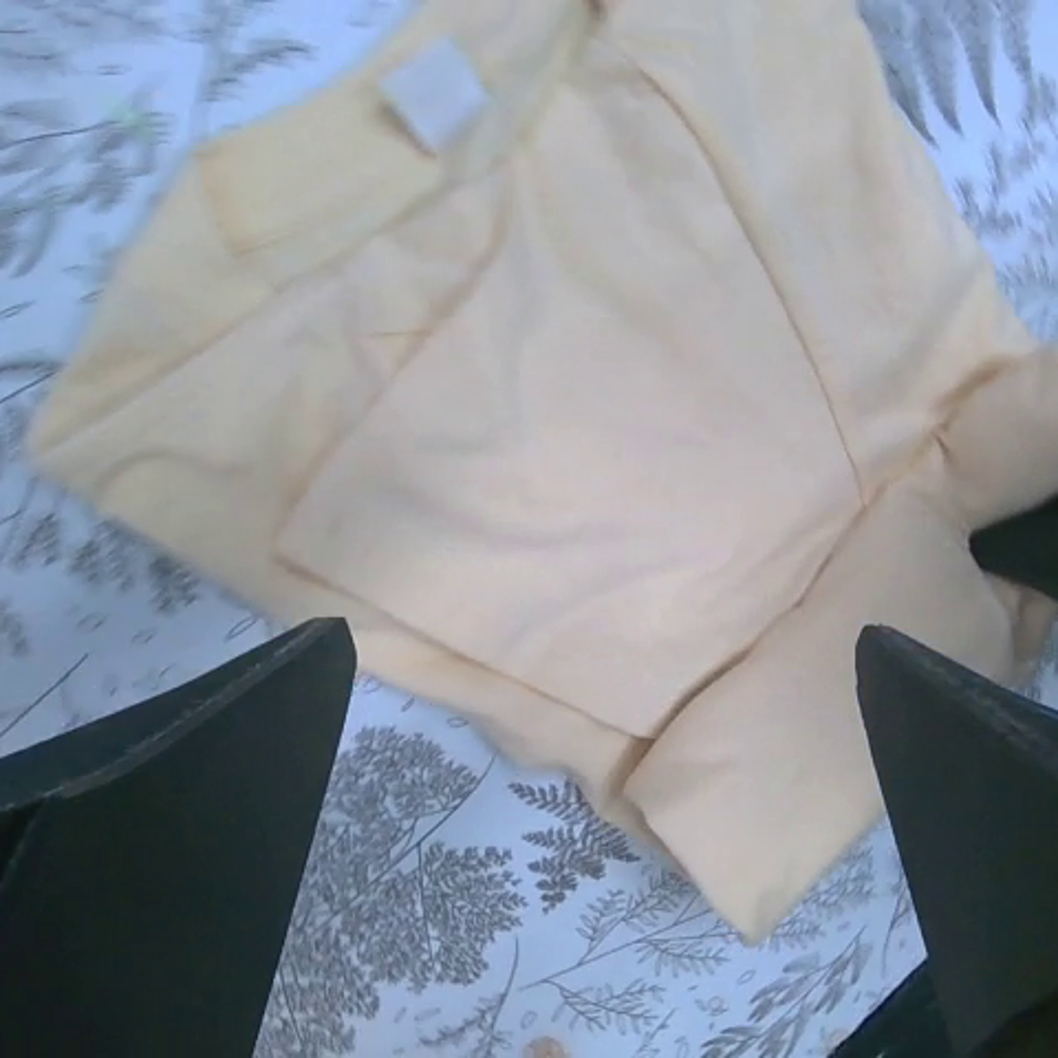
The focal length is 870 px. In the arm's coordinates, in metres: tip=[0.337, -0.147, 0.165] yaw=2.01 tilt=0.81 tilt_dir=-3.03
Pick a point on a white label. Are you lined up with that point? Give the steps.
White label: at (437, 93)
Going straight down, the gripper lands at: (462, 540)
Gap right in the picture ≈ -0.006 m
Gap up in the picture ≈ 0.142 m
Picture right, in the arm's axes = (cos(yaw), sin(yaw)) = (cos(2.01), sin(2.01)) = (-0.425, 0.905)
Picture up, in the arm's axes = (-sin(yaw), cos(yaw)) = (-0.905, -0.425)
Move = gap right * picture right + gap up * picture up = -0.006 * (-0.425, 0.905) + 0.142 * (-0.905, -0.425) = (-0.126, -0.066) m
Target = tip + move = (0.337, -0.147) + (-0.126, -0.066) = (0.211, -0.213) m
Distance to move = sqrt((-0.126)^2 + (-0.066)^2) = 0.142 m
Lined up (within 0.02 m)? 0.142 >= 0.02, so no
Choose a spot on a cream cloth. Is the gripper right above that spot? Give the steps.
Cream cloth: at (638, 395)
Going straight down, the gripper lands at: (462, 540)
Gap right in the picture ≈ 0.061 m
Gap up in the picture ≈ 0.049 m
Picture right, in the arm's axes = (cos(yaw), sin(yaw)) = (cos(2.01), sin(2.01)) = (-0.425, 0.905)
Picture up, in the arm's axes = (-sin(yaw), cos(yaw)) = (-0.905, -0.425)
Move = gap right * picture right + gap up * picture up = 0.061 * (-0.425, 0.905) + 0.049 * (-0.905, -0.425) = (-0.070, 0.034) m
Target = tip + move = (0.337, -0.147) + (-0.070, 0.034) = (0.267, -0.113) m
Distance to move = sqrt((-0.070)^2 + 0.034^2) = 0.078 m
Lined up (within 0.02 m)? 0.078 >= 0.02, so no
